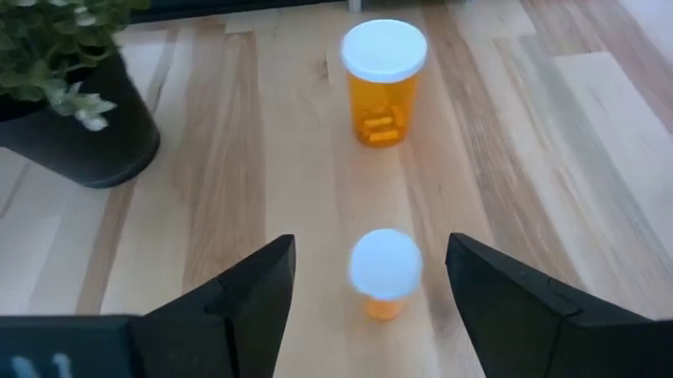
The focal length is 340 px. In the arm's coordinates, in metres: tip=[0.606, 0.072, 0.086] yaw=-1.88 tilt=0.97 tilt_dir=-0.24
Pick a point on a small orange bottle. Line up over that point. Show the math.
Small orange bottle: pixel (384, 274)
Where the gripper would land: (376, 272)
Error right in the image ≈ 0.002 m
Error up in the image ≈ 0.000 m
Image right, in the arm's axes = (cos(yaw), sin(yaw)) = (cos(-1.88), sin(-1.88)) = (-0.304, -0.953)
Image up, in the arm's axes = (-sin(yaw), cos(yaw)) = (0.953, -0.304)
Move = error right × image right + error up × image up = 0.002 × (-0.304, -0.953) + 0.000 × (0.953, -0.304) = (-0.001, -0.002) m
Goal = tip + move = (0.606, 0.072) + (-0.001, -0.002) = (0.605, 0.070) m
Length of the move = √((-0.001)² + (-0.002)²) = 0.002 m
Lined up before the move (within 0.02 m)? 0.002 < 0.02, so yes
